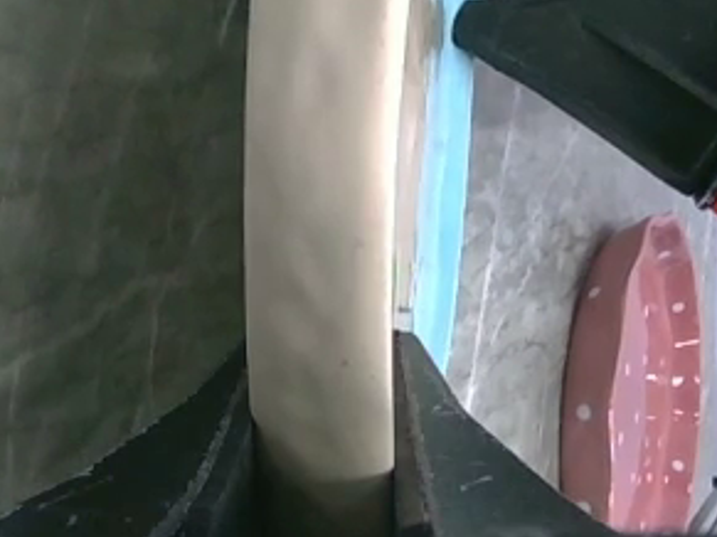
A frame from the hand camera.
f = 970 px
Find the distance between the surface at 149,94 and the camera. 18.3 centimetres
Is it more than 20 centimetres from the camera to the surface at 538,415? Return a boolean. True
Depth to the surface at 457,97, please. 28.5 centimetres
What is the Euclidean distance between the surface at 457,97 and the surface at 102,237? 14.1 centimetres
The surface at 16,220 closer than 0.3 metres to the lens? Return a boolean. True
